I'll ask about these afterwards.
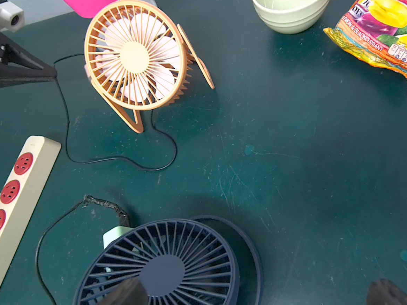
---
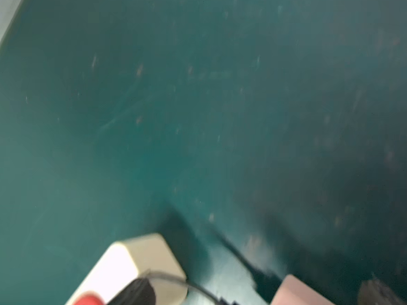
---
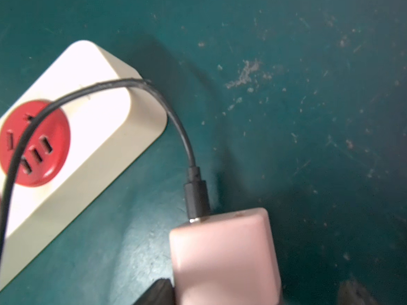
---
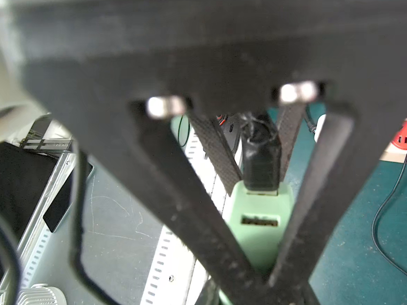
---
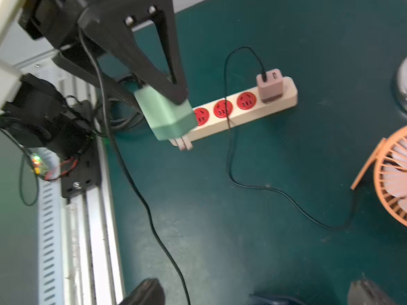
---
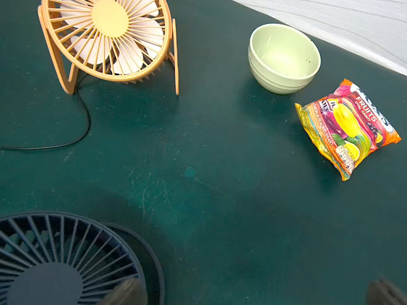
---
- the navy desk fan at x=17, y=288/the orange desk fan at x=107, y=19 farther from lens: the orange desk fan
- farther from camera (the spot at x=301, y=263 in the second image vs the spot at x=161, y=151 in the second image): the spot at x=161, y=151 in the second image
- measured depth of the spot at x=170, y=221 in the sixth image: 29 cm
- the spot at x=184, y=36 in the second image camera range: 20 cm
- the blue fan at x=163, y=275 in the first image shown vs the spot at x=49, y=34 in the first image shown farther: the spot at x=49, y=34 in the first image shown
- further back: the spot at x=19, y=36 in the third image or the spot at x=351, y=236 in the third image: the spot at x=19, y=36 in the third image
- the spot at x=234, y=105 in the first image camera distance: 36 cm
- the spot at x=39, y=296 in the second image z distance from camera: 23 cm
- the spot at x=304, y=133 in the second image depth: 13 cm
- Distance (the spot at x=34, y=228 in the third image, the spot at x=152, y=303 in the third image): 9 cm
